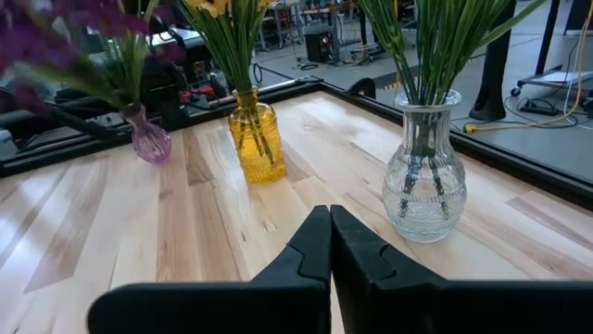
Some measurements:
From the viewpoint of this photo, point (255, 224) is 34.9 centimetres away.
Comparing point (33, 227) and point (135, 299), the more distant object is point (33, 227).
From point (533, 252) to point (135, 299) it is 32.5 centimetres.
